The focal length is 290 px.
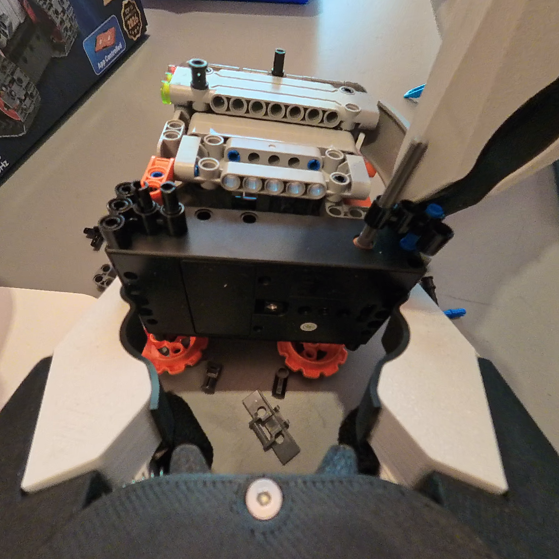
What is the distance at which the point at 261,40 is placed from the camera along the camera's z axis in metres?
0.335

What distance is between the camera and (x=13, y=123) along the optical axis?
221 mm

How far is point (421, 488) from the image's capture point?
59 millimetres

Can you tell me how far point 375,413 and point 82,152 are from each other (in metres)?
0.292

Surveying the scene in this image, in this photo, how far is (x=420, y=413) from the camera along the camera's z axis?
6.7cm

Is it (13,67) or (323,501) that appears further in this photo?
(13,67)

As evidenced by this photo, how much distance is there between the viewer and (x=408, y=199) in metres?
0.095

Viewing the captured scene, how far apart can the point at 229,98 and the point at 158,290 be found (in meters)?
0.084

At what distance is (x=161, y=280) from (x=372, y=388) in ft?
0.247

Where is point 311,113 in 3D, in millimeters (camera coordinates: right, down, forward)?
(13, -71, 132)

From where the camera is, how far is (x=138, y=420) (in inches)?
2.47

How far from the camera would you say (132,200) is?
0.093 meters

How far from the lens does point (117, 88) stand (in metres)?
0.285

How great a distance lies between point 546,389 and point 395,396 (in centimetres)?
16.5

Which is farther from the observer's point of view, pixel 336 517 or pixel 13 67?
pixel 13 67

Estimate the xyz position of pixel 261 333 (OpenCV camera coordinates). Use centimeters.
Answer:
(-0.9, 2.5, 13.2)

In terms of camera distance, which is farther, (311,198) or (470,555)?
(311,198)

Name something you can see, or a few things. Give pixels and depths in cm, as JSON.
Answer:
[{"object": "grey axle", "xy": [393, 189], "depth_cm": 8.7}, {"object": "loose dark plate", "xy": [270, 427], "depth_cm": 15.1}, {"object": "black box", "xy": [219, 298], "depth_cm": 11.0}, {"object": "brick model", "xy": [268, 159], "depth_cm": 11.7}]
